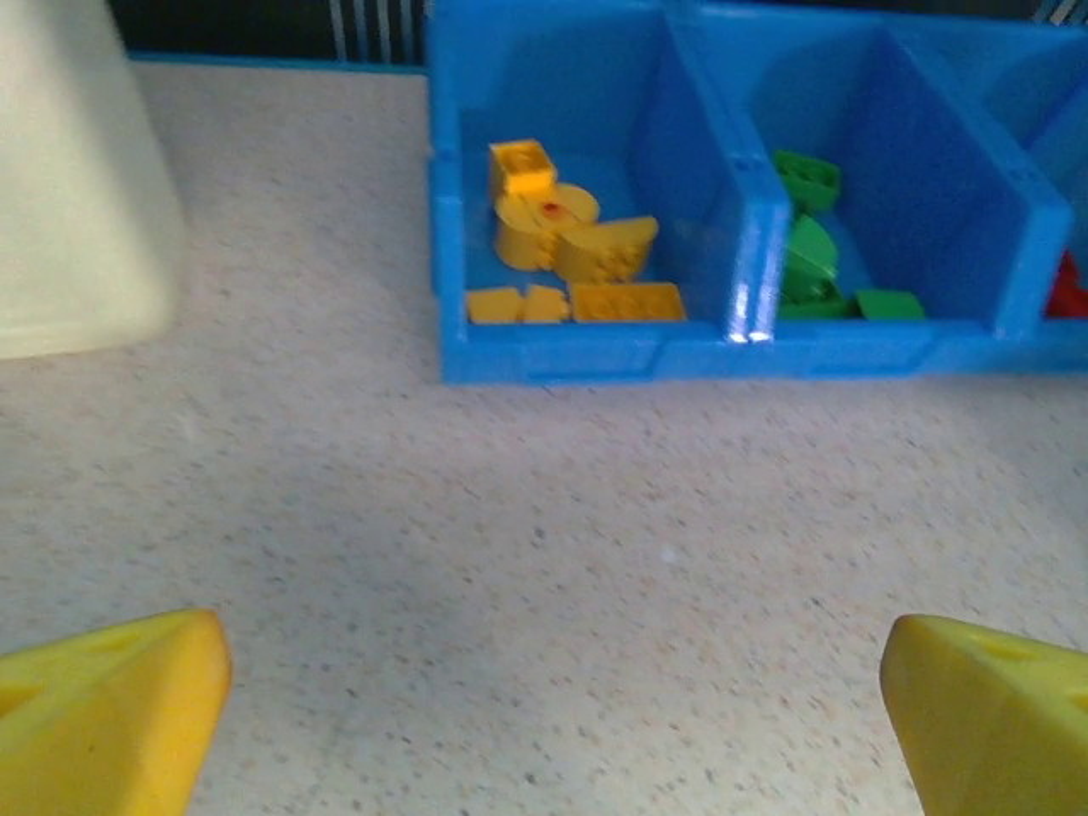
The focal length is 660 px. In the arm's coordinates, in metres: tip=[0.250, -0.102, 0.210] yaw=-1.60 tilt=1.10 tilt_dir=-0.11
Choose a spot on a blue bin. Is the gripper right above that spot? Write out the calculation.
Blue bin: pixel (658, 106)
Going straight down, the gripper lands at: (481, 796)
Error right in the image: about 0.084 m
Error up in the image: about 0.372 m
Image right, in the arm's axes = (cos(yaw), sin(yaw)) = (cos(-1.60), sin(-1.60)) = (-0.029, -1.000)
Image up, in the arm's axes = (-sin(yaw), cos(yaw)) = (1.000, -0.029)
Move = error right * image right + error up * image up = 0.084 * (-0.029, -1.000) + 0.372 * (1.000, -0.029) = (0.370, -0.095) m
New position = tip + move = (0.250, -0.102) + (0.370, -0.095) = (0.620, -0.197) m
Length of the move = sqrt(0.370^2 + (-0.095)^2) = 0.382 m
Lined up (within 0.02 m)? 0.382 >= 0.02, so no
